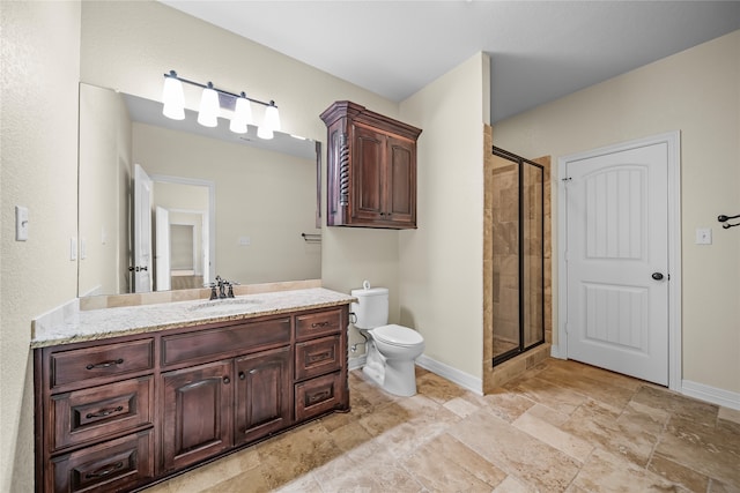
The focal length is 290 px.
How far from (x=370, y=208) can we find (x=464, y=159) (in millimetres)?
870

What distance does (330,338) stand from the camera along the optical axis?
6.20ft

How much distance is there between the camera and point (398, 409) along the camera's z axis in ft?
6.68

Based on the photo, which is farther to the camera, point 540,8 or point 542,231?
point 542,231

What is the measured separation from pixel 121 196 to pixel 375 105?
219 cm

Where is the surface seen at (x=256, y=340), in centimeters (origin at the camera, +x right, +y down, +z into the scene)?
(-63, 52, 161)

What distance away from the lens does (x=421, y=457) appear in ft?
5.16

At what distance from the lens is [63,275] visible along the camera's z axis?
1364 mm

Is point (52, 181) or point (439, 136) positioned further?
point (439, 136)

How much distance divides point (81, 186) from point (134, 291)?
0.64 m

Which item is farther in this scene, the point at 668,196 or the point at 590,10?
the point at 668,196

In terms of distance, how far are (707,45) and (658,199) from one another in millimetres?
1118

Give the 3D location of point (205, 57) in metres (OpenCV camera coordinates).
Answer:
(-1.12, -1.28, 1.95)

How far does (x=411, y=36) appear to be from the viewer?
2084 millimetres

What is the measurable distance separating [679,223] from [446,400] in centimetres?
226

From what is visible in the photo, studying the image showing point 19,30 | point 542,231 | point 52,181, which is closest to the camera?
point 19,30

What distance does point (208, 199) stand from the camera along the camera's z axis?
197 cm

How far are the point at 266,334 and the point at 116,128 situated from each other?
149cm

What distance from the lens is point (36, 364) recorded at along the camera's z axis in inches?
43.7

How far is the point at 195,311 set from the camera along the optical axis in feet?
5.23

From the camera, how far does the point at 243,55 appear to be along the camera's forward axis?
82.8 inches

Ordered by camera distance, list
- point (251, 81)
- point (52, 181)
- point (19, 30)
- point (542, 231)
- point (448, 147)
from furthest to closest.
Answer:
point (542, 231)
point (448, 147)
point (251, 81)
point (52, 181)
point (19, 30)

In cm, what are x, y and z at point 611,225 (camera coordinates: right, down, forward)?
(219, -19, 262)
